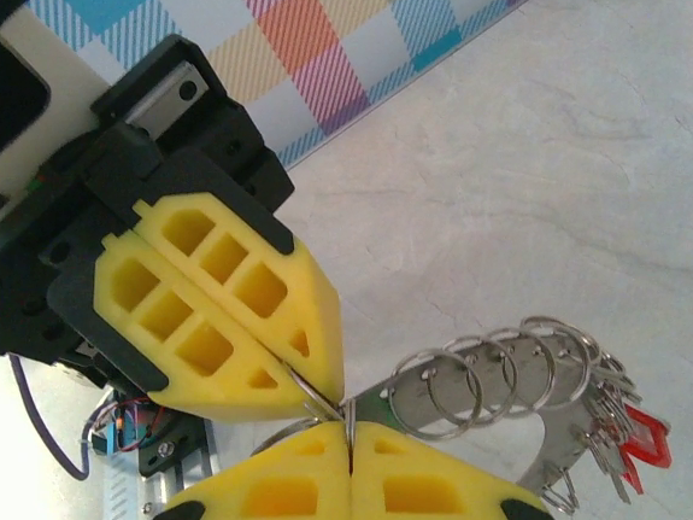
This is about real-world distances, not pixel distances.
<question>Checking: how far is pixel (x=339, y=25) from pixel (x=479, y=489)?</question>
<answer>~70.3 centimeters</answer>
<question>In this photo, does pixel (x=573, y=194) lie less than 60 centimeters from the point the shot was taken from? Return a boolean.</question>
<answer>True</answer>
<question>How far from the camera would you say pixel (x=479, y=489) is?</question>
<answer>~6.5 centimeters</answer>
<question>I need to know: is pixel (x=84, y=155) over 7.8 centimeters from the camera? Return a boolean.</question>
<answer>True</answer>
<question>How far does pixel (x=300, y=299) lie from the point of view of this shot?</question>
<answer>~11.1 centimeters</answer>
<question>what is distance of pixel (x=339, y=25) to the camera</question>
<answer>~66.8 centimeters</answer>
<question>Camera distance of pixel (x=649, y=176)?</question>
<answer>~38.5 centimeters</answer>
